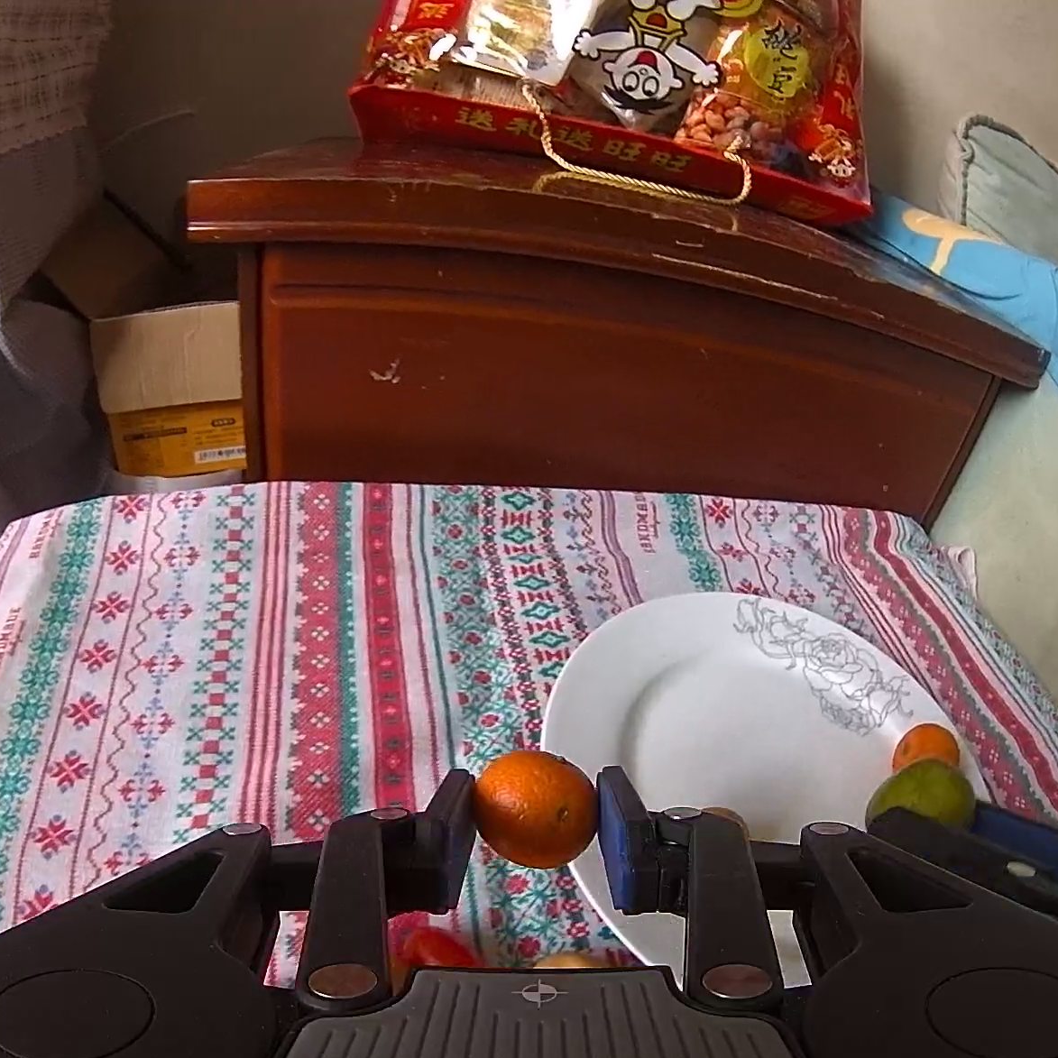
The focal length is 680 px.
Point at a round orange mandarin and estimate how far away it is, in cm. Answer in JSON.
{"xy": [535, 809], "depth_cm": 13.5}
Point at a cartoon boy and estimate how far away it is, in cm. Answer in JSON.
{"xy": [631, 91], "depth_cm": 36.4}
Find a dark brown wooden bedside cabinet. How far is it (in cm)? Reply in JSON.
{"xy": [595, 362], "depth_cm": 31.8}
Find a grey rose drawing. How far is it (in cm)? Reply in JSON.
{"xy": [837, 671], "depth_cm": 30.2}
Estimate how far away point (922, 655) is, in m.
0.334
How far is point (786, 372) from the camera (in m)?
0.334
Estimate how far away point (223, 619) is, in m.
0.268
